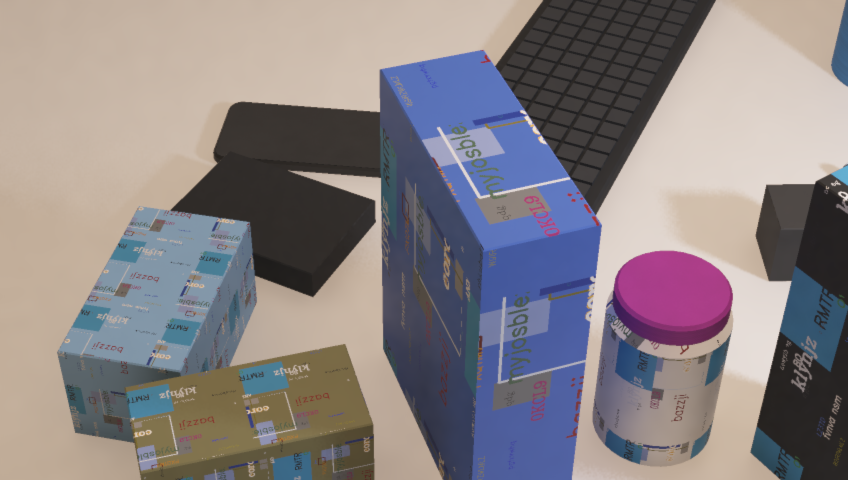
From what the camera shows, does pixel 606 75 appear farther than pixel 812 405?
Yes

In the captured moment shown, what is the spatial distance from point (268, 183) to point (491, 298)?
36.0 cm

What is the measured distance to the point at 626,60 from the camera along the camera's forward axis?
3.763 ft

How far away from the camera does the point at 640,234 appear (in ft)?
3.328

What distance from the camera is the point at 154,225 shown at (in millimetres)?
909

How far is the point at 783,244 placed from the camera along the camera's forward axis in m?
0.957

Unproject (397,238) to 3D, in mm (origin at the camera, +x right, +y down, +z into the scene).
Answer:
(-15, -1, 826)

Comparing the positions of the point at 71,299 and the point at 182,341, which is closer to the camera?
the point at 182,341

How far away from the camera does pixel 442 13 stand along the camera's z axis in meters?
1.228

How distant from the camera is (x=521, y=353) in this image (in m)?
0.729

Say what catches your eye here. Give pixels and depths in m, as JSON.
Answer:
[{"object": "jar", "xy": [662, 357], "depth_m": 0.790}]

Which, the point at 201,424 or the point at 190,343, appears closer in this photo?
the point at 201,424

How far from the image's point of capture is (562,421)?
0.776 m

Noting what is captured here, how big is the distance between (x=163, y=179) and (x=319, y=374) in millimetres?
305

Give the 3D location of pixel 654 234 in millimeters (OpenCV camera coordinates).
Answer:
(162, -4, 1015)

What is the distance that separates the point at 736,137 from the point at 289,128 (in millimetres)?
339

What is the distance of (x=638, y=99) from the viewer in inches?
43.73

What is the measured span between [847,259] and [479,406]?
200mm
